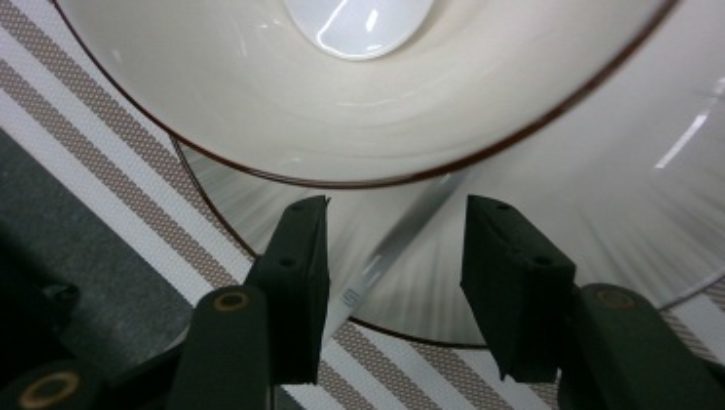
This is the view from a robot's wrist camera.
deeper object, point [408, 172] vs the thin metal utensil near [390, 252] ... The thin metal utensil near [390, 252]
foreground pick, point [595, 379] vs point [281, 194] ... Point [595, 379]
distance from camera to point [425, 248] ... 0.147 metres
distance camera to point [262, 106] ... 0.102 metres
